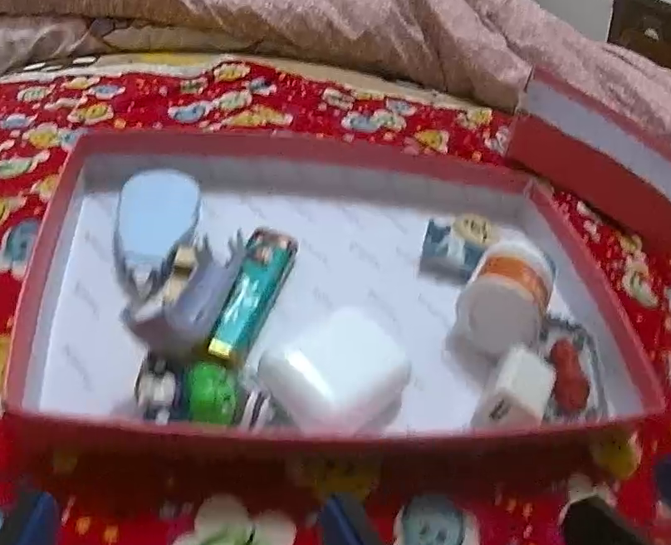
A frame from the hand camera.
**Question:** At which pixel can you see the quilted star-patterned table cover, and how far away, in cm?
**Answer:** I don't see any quilted star-patterned table cover in this image.

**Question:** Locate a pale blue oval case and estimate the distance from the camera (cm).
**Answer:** column 155, row 217, 22.6 cm

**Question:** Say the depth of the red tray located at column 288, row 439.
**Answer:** Roughly 14.4 cm.

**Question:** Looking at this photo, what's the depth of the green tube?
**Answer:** 20.6 cm, roughly.

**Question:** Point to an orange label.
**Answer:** column 505, row 295

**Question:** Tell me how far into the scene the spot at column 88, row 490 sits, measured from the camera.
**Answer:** Approximately 14.0 cm.

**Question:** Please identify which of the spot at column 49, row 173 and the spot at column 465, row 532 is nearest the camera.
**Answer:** The spot at column 465, row 532 is closer.

